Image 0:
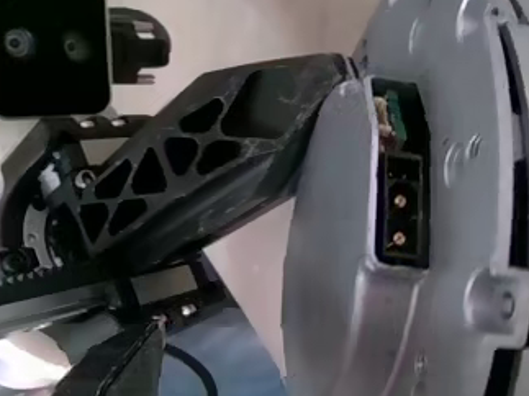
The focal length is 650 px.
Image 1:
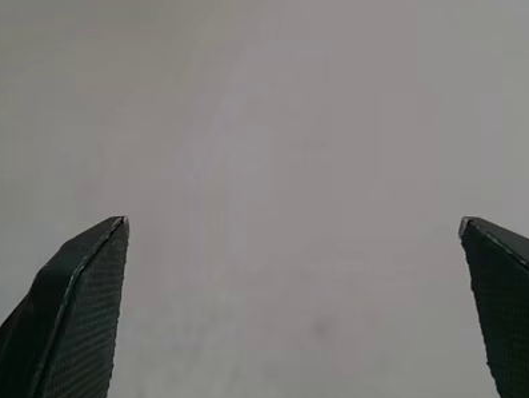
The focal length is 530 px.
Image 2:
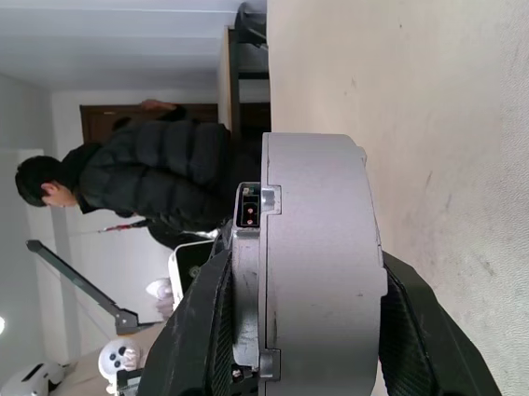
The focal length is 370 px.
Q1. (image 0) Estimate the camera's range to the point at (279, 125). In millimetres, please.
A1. 109mm

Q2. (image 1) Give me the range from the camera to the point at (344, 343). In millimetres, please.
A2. 174mm

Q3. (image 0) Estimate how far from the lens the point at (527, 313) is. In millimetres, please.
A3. 64mm

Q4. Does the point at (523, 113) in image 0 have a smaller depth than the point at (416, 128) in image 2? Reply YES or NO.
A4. YES

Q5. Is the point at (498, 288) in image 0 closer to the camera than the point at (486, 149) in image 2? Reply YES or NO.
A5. YES

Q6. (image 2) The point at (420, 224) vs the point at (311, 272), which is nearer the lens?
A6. the point at (311, 272)

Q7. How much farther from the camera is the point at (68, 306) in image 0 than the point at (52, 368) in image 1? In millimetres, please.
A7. 68mm

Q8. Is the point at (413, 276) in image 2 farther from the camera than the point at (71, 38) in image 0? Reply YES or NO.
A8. NO

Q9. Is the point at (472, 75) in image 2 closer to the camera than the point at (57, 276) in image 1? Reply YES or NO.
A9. NO

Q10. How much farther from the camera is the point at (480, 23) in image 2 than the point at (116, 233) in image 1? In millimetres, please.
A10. 64mm

